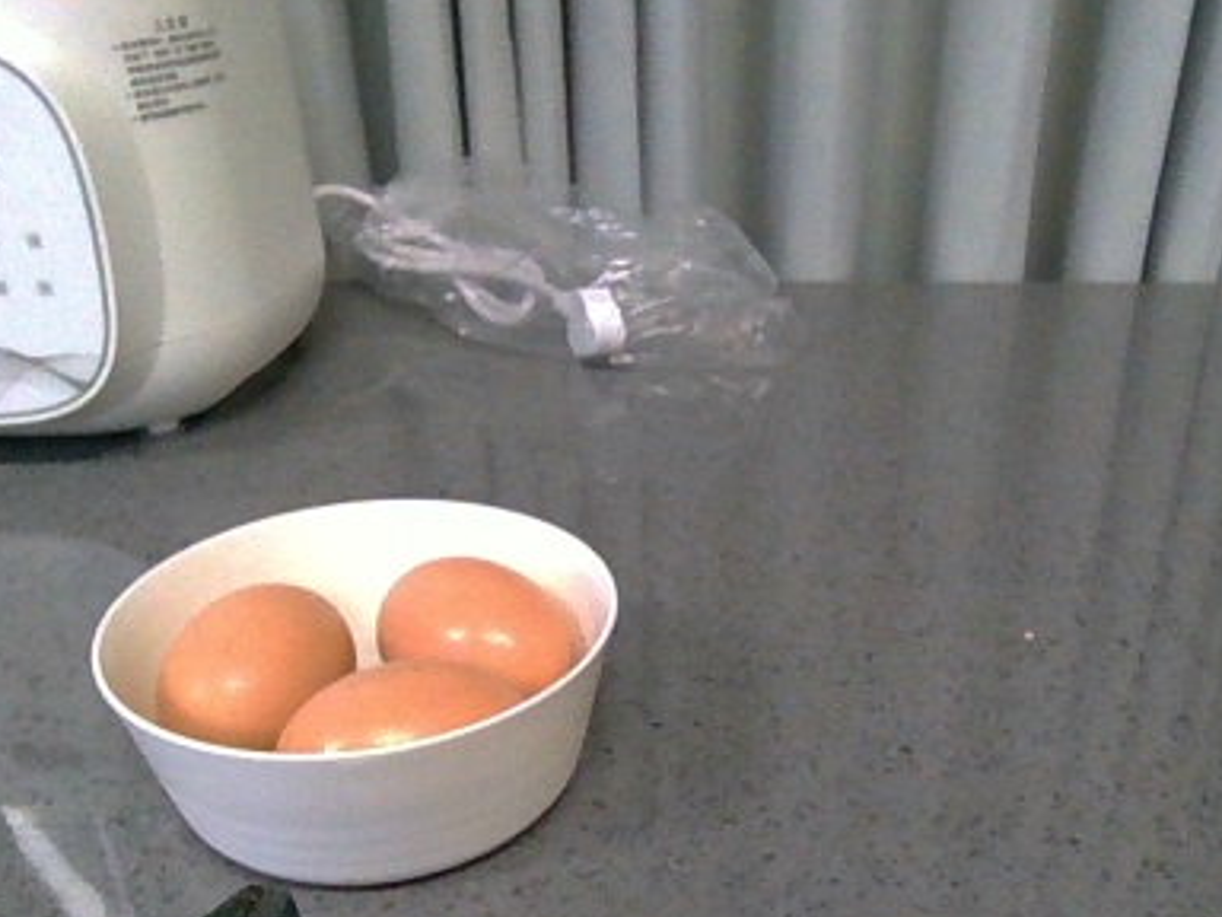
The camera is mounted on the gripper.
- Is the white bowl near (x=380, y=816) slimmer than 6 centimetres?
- No
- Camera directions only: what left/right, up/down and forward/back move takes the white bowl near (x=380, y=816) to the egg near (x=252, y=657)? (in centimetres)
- 3.6 centimetres left, 3.2 centimetres up, 3.0 centimetres forward
